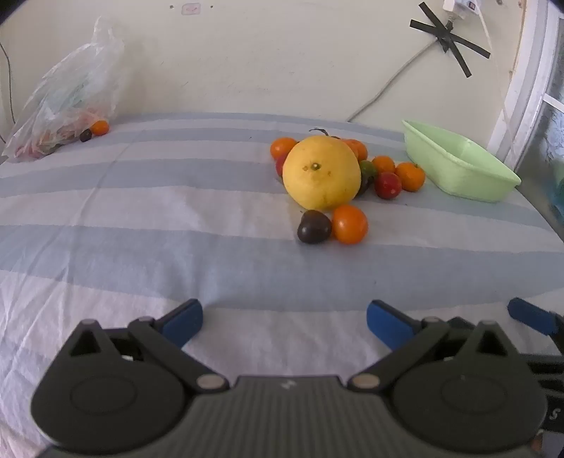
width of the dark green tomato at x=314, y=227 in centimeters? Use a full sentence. A gripper closing on the dark green tomato at x=314, y=227 needs an opening of about 2.5 cm.
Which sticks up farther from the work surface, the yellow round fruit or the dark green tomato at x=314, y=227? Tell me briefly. The one that's taller is the yellow round fruit.
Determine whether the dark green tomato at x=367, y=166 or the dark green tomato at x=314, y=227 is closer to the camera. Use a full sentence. Of the dark green tomato at x=367, y=166 and the dark green tomato at x=314, y=227, the shallower in depth is the dark green tomato at x=314, y=227.
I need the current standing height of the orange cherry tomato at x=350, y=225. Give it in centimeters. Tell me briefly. The orange cherry tomato at x=350, y=225 stands 2.7 cm high.
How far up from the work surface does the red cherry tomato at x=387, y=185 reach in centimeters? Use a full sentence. In this pose, the height of the red cherry tomato at x=387, y=185 is 2.8 cm.
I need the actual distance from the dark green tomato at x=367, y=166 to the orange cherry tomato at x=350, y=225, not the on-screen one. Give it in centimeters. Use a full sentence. The direct distance between the dark green tomato at x=367, y=166 and the orange cherry tomato at x=350, y=225 works out to 9.9 cm.
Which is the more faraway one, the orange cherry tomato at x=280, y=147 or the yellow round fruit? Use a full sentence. When the orange cherry tomato at x=280, y=147 and the yellow round fruit are compared by camera distance, the farther is the orange cherry tomato.
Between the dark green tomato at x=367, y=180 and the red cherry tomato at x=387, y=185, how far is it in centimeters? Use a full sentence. The 3D distance between the red cherry tomato at x=387, y=185 and the dark green tomato at x=367, y=180 comes to 2.2 cm.
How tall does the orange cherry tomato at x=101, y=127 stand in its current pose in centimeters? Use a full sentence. In this pose, the height of the orange cherry tomato at x=101, y=127 is 2.3 cm.
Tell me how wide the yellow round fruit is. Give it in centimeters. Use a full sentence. A gripper closing on the yellow round fruit needs an opening of about 6.5 cm.
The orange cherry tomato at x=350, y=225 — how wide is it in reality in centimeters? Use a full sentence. The estimated width of the orange cherry tomato at x=350, y=225 is 2.9 cm.
